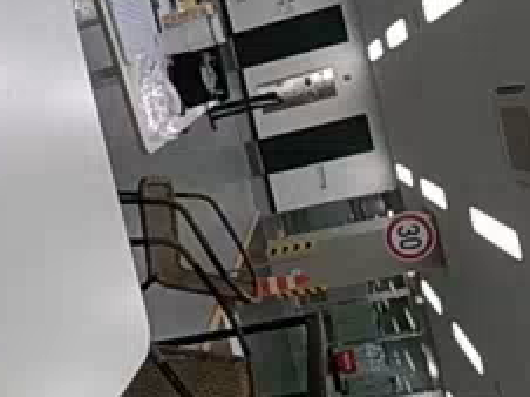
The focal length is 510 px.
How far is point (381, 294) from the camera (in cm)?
1077.6
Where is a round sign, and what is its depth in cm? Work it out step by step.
Location: (411, 236)
Endpoints: (410, 212), (410, 261)
Span in the image = 261 - 212 = 49 px
True span ≈ 45.8 cm
Distance = focal length * true span / span in the image = 510 * 45.8 / 49 = 476.7 cm
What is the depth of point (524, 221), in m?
4.347
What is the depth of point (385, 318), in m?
10.802
